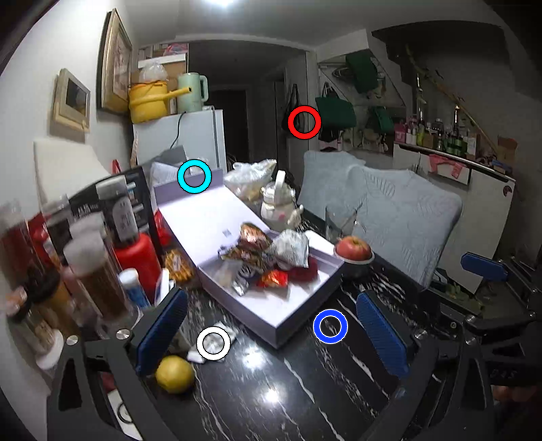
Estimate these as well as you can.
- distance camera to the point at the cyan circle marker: 0.547 m
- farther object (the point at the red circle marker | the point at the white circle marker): the point at the red circle marker
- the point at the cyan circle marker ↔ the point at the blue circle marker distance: 0.503 m
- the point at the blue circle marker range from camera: 0.336 m
